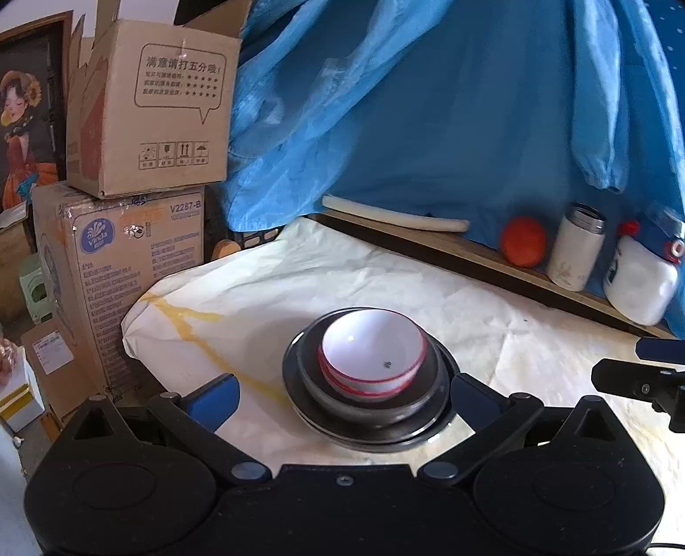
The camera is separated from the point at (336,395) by 9.6 inches.
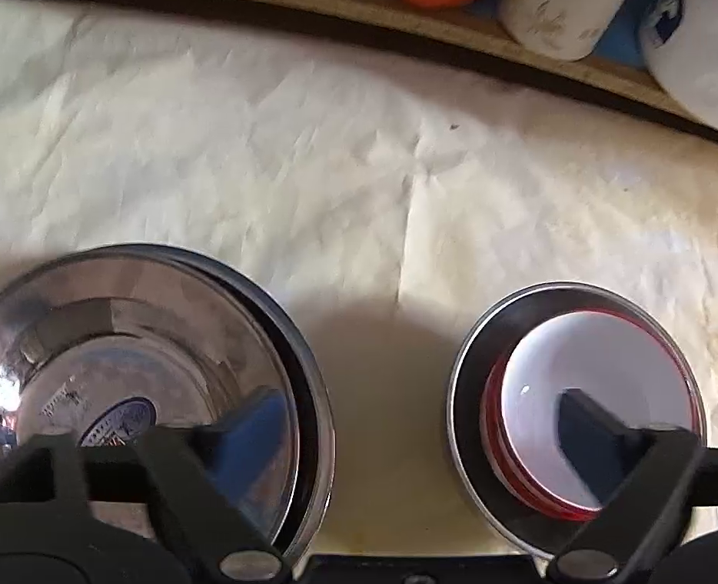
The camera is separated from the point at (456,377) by 8.6 inches.
